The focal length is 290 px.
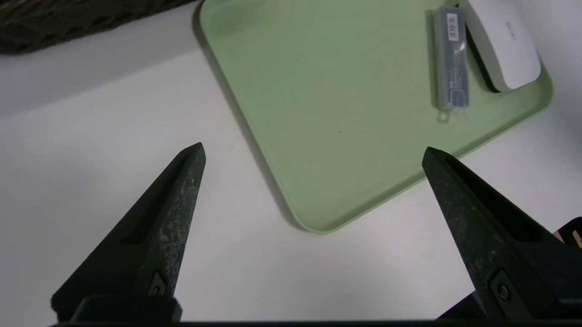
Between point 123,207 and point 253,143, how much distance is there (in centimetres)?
13.3

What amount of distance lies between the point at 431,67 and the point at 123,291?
1.251 feet

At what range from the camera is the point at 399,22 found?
1.144 feet

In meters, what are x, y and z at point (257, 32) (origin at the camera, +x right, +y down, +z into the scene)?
(-0.036, -0.141, 0.311)

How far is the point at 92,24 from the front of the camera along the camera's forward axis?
260mm

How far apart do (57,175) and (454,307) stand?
41.7 centimetres

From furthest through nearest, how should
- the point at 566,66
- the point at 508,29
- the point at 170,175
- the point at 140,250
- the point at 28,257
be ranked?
1. the point at 566,66
2. the point at 508,29
3. the point at 28,257
4. the point at 170,175
5. the point at 140,250

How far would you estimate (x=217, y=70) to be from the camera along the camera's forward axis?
0.299 m

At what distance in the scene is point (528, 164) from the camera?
0.363 m

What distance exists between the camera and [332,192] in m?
0.305

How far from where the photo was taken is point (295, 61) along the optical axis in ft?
1.035

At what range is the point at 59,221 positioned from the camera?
0.253 metres

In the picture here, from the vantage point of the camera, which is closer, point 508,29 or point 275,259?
point 275,259

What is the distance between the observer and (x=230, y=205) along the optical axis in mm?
284

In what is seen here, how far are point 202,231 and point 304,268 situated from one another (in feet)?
0.346

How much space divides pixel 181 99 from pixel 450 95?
0.968 ft

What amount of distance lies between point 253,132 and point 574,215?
414 millimetres

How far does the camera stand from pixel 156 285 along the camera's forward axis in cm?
7.5

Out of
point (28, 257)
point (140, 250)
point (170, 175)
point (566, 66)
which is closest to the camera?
point (140, 250)

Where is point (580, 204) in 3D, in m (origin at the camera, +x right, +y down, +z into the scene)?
(0.370, 0.049, 0.370)

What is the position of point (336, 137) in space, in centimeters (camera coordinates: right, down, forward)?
(4.9, -3.0, 31.4)

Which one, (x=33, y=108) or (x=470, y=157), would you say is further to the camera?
(x=470, y=157)

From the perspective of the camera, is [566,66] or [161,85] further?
[566,66]
